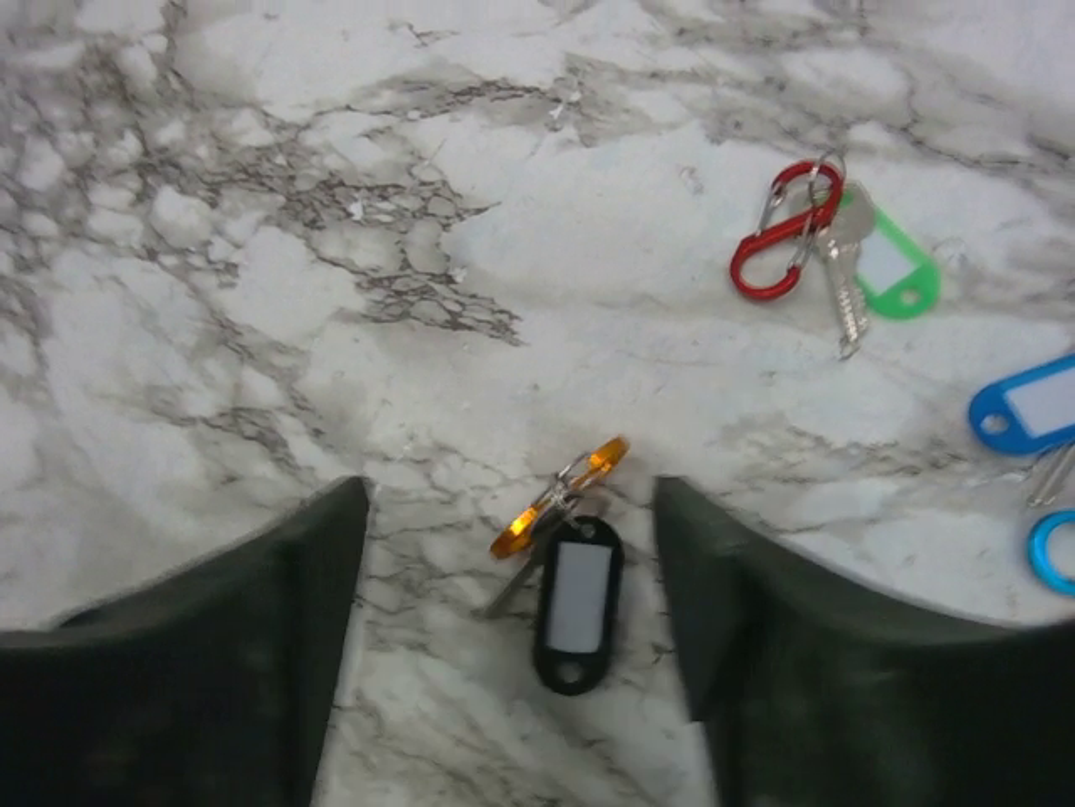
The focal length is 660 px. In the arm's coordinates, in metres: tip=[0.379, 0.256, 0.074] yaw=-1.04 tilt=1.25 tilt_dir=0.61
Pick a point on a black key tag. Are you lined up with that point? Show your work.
Black key tag: at (575, 606)
Spot straight below the gripper: (554, 527)
Gap right in the picture ≈ 0.005 m
Gap up in the picture ≈ -0.023 m
Picture right, in the arm's axes = (cos(yaw), sin(yaw)) = (cos(-1.04), sin(-1.04)) = (0.506, -0.862)
Picture up, in the arm's axes = (-sin(yaw), cos(yaw)) = (0.862, 0.506)
Move = gap right × picture right + gap up × picture up = 0.005 × (0.506, -0.862) + (-0.023) × (0.862, 0.506) = (-0.017, -0.016) m
New position = tip + move = (0.379, 0.256) + (-0.017, -0.016) = (0.362, 0.240) m
Distance to move = √((-0.017)² + (-0.016)²) = 0.023 m
Lined up (within 0.02 m)? 0.023 ≥ 0.02, so no
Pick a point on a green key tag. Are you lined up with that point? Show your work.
Green key tag: at (899, 268)
Spot straight below the gripper: (554, 527)
Gap right in the picture ≈ 0.109 m
Gap up in the picture ≈ 0.074 m
Picture right, in the arm's axes = (cos(yaw), sin(yaw)) = (cos(-1.04), sin(-1.04)) = (0.506, -0.862)
Picture up, in the arm's axes = (-sin(yaw), cos(yaw)) = (0.862, 0.506)
Move = gap right × picture right + gap up × picture up = 0.109 × (0.506, -0.862) + 0.074 × (0.862, 0.506) = (0.119, -0.057) m
New position = tip + move = (0.379, 0.256) + (0.119, -0.057) = (0.498, 0.199) m
Distance to move = √(0.119² + (-0.057)²) = 0.132 m
Lined up (within 0.02 m)? 0.132 ≥ 0.02, so no
